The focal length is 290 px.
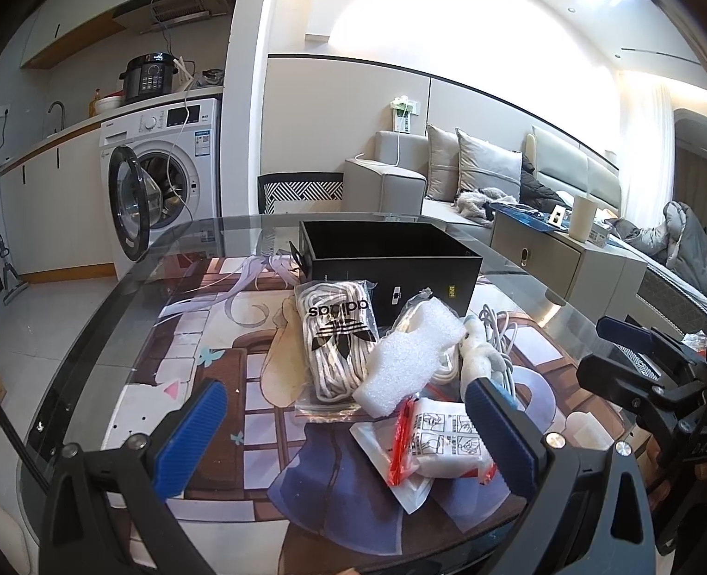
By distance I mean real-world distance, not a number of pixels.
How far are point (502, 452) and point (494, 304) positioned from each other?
1.006 ft

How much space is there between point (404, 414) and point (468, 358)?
0.064 metres

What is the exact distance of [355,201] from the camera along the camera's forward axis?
1.404m

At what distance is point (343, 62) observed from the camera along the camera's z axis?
1.345m

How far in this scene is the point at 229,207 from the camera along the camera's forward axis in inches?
45.45

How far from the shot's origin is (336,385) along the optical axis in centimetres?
18.5

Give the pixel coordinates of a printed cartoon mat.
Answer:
(220, 374)

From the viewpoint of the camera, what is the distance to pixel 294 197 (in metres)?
1.693

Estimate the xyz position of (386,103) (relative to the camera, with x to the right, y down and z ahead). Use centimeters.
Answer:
(21.1, -116.0, 152.0)

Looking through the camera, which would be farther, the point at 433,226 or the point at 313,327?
the point at 433,226

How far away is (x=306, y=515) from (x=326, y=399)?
8.3cm

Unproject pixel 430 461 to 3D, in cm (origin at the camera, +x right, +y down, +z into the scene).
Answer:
(4.0, 8.9, 12.3)

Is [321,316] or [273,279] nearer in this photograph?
[321,316]

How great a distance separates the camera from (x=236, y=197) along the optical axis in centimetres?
114.1

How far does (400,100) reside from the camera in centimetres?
146.6

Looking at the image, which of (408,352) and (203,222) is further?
(203,222)

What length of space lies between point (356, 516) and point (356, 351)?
113 mm

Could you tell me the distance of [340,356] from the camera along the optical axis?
7.73 inches
